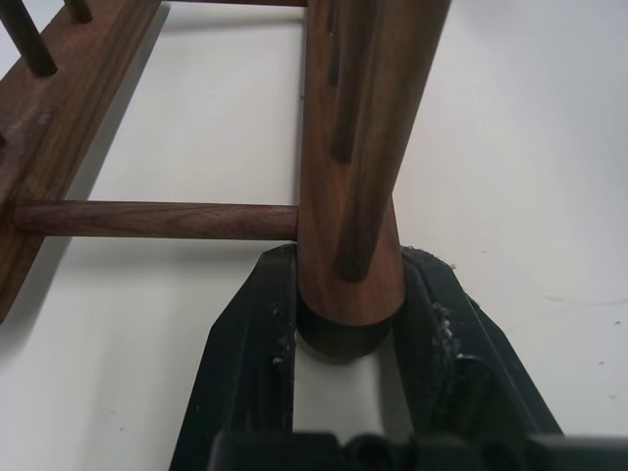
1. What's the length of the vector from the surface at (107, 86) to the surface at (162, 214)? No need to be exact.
7cm
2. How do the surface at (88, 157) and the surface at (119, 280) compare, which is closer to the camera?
The surface at (119, 280)
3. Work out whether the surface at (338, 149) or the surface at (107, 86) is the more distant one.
The surface at (107, 86)
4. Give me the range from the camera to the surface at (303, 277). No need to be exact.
8cm
